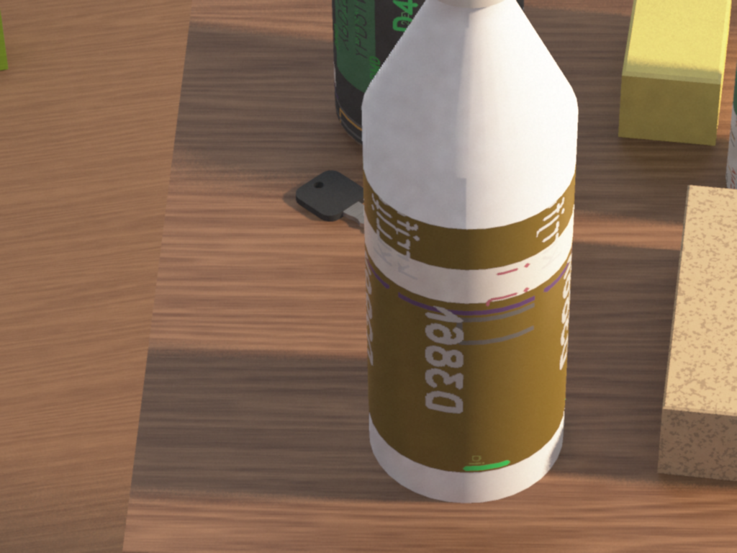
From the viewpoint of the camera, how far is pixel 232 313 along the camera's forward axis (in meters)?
0.998

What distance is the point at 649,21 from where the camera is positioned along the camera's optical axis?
3.511 ft

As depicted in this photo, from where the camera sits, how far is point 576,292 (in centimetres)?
100.3

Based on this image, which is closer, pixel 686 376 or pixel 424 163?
pixel 424 163

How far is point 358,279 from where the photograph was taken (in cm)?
101.0

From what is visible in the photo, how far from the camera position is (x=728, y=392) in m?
0.917

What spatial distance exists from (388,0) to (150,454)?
19.3cm

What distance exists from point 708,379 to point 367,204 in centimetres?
14.0

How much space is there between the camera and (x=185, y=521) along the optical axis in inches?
36.29

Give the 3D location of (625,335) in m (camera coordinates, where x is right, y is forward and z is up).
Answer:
(0.093, 0.986, -0.022)

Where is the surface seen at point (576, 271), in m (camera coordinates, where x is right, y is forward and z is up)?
(0.077, 1.012, 0.002)

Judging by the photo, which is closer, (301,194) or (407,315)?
(407,315)

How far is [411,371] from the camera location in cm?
89.2

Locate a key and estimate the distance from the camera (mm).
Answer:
(332, 197), 1041 mm

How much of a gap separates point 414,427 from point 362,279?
114 mm

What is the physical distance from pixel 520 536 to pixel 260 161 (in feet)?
0.720

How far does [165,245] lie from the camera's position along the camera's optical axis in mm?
1026

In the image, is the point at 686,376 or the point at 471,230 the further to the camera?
the point at 686,376
